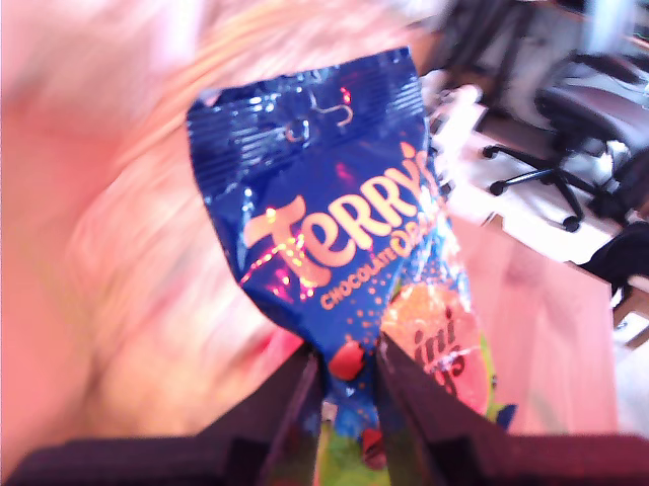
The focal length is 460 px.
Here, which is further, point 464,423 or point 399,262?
point 399,262

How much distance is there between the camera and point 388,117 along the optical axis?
0.137 meters

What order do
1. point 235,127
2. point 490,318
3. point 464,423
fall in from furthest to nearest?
point 490,318 > point 235,127 > point 464,423

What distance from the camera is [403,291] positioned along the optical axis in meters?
0.131

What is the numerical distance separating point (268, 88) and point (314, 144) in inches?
0.74

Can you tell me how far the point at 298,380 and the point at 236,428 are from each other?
0.022 meters

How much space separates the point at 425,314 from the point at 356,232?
33mm

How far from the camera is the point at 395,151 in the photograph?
13.6 centimetres

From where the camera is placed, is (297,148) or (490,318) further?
(490,318)

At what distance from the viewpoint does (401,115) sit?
0.139 meters

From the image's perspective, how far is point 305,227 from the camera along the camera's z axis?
0.120 meters

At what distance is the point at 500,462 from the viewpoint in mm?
54

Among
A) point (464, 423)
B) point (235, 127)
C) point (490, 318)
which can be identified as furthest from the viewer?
point (490, 318)

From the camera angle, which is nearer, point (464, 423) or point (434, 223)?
point (464, 423)

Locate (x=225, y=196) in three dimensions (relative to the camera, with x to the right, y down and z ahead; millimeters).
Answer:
(-26, -13, 113)

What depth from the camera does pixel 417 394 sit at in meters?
0.094

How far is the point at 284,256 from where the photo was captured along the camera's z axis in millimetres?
116

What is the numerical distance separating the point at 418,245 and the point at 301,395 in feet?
0.193

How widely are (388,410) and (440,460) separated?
1.31 inches

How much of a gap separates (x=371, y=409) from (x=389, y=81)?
9.5 cm

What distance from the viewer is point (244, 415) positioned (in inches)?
3.42

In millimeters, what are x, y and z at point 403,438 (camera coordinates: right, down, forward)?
(14, 38, 92)

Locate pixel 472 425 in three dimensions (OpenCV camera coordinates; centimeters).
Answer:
(2.5, 3.1, 8.2)
